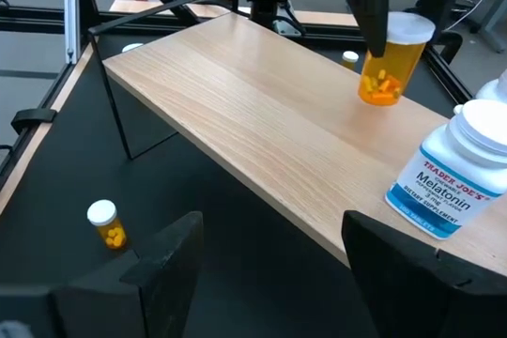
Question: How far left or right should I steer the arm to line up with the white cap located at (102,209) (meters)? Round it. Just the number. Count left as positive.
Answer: +0.15

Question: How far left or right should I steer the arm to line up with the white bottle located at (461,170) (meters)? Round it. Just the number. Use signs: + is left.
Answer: -0.11

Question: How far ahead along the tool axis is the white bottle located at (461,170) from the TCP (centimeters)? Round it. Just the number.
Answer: 6

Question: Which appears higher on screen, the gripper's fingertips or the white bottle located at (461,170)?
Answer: the white bottle located at (461,170)

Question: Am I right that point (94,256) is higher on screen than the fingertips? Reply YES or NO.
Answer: NO

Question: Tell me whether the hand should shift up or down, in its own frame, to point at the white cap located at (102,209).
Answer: down

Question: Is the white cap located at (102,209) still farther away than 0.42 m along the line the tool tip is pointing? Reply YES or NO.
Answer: NO

